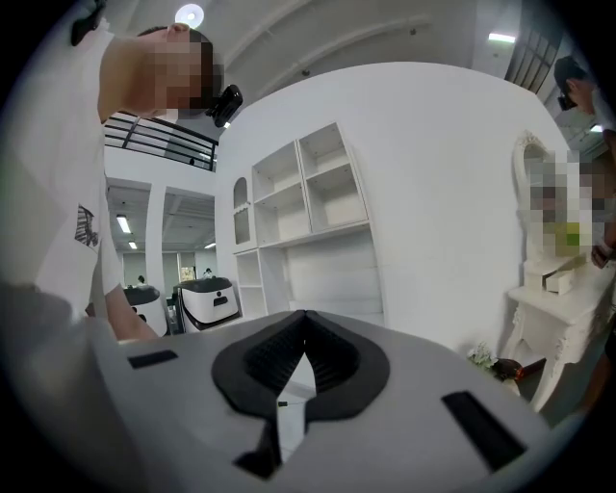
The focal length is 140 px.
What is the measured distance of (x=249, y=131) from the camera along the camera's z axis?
62.88 inches

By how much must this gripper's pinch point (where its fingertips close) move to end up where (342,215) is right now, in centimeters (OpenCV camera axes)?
(23.3, -22.3, 80.3)

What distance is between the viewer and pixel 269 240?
40.67 inches

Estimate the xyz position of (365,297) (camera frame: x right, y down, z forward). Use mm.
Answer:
(360, 344, 829)

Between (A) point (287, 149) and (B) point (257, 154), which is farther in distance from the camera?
(B) point (257, 154)

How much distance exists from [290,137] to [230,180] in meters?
1.06

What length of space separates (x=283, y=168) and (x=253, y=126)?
1.15m

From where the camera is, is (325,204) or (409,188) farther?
(325,204)

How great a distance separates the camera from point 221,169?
196.0 centimetres

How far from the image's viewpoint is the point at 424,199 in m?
0.66

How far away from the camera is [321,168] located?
1.00 meters

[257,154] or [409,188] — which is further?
[257,154]

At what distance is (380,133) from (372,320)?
1.17 metres

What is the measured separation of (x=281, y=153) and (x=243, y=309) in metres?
1.19

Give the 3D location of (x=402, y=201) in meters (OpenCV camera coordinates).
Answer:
(0.550, -0.229, 0.730)

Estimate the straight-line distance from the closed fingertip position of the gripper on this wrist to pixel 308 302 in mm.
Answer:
1019

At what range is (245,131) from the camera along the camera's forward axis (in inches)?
65.05

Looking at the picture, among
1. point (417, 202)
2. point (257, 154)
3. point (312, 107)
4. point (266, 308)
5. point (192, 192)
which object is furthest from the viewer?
point (192, 192)

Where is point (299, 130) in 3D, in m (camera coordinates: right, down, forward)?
(-0.066, -1.018, 1.136)

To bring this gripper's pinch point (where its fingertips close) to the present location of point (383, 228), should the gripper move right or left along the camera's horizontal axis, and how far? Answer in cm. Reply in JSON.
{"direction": "right", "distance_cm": 45.8}

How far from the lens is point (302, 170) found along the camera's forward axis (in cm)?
78.7

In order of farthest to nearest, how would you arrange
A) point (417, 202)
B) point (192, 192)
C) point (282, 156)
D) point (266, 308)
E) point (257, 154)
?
point (192, 192)
point (257, 154)
point (282, 156)
point (266, 308)
point (417, 202)

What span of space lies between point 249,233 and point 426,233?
1088 millimetres

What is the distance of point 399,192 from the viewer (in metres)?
0.74

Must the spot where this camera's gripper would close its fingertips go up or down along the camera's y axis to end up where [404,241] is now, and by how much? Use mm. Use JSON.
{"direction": "up", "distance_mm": 55}

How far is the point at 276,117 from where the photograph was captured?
4.331ft

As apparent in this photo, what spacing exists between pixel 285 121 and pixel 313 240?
4.280ft
